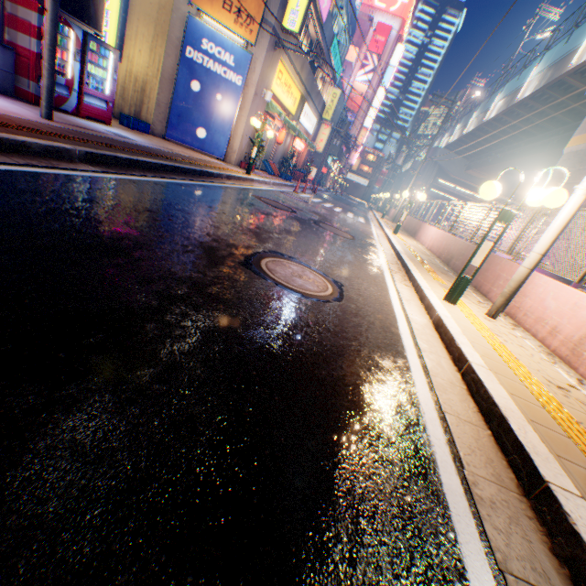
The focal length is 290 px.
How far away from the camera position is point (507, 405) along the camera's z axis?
2.44 metres

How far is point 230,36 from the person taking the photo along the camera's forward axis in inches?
460

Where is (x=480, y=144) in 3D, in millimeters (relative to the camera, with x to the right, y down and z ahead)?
(17964, -14274, 28109)

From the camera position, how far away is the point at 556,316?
4.77m

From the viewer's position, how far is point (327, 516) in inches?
50.6

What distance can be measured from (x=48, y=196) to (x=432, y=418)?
14.3 feet

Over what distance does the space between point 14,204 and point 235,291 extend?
7.24 feet

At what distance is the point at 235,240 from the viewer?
173 inches

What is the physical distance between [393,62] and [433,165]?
3107 centimetres

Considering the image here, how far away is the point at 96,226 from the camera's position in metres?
3.00

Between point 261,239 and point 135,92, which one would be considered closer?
point 261,239

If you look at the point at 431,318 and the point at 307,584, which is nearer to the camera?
the point at 307,584

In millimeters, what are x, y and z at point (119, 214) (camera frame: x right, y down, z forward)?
(-2089, -942, 3527)

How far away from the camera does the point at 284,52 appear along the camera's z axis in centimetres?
1427

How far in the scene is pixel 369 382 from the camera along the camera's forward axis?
2.36 m

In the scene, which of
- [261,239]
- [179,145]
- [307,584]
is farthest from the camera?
[179,145]

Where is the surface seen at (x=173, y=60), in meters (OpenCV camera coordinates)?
(-4.63, -8.99, 11.34)

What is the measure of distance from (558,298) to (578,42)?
16878mm

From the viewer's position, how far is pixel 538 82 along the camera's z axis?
624 inches

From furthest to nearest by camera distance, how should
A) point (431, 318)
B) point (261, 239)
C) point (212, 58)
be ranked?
1. point (212, 58)
2. point (261, 239)
3. point (431, 318)

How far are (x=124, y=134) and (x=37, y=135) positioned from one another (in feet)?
17.0

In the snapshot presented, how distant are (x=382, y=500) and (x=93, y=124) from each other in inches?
425

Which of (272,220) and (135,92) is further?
(135,92)
